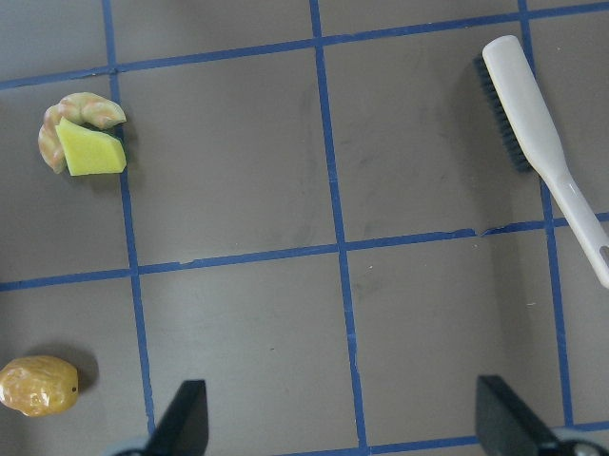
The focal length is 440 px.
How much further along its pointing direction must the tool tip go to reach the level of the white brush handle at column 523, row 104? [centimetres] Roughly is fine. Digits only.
31
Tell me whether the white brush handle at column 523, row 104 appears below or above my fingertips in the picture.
above
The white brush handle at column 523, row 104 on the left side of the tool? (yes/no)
no
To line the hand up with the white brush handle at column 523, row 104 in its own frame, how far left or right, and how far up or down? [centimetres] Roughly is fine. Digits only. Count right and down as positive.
[21, -16]
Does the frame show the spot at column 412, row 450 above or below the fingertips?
below
